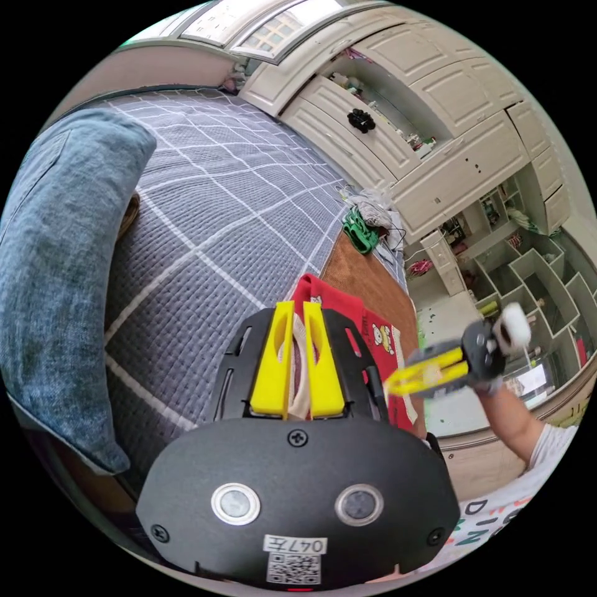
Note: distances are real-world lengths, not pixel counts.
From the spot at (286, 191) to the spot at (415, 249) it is 8ft.
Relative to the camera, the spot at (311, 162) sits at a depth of 5ft.
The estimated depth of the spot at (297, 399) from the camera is 1ft.
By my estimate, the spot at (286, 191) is 3ft from the camera.
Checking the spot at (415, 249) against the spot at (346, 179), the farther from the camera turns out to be the spot at (415, 249).
